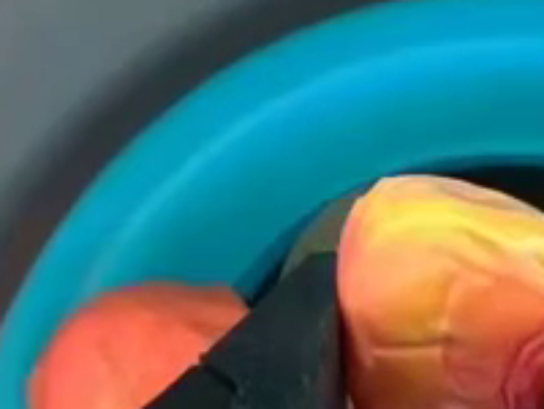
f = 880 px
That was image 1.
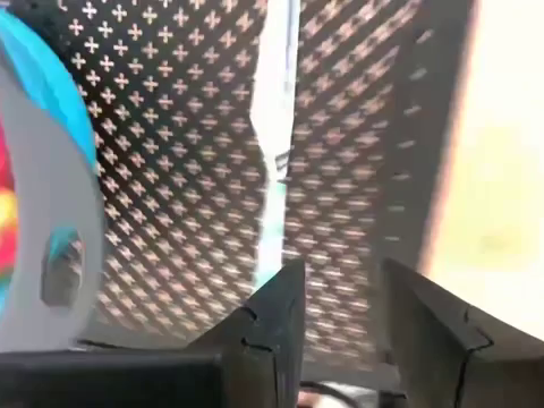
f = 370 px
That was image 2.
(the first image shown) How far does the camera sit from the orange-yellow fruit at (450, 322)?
3.5 inches
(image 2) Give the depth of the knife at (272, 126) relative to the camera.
6.9 inches
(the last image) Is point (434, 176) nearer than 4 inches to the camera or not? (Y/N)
N
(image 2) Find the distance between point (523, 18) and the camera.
9.8 inches
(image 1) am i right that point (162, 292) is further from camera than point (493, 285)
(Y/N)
Y
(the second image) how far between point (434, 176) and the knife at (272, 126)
3.1 inches
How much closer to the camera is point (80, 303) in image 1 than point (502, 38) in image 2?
4.0 inches
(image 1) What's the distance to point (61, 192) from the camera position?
5.6 inches
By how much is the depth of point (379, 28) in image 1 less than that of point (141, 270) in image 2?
2.9 inches
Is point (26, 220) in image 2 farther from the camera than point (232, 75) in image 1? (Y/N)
N
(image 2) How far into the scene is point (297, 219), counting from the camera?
7.3 inches
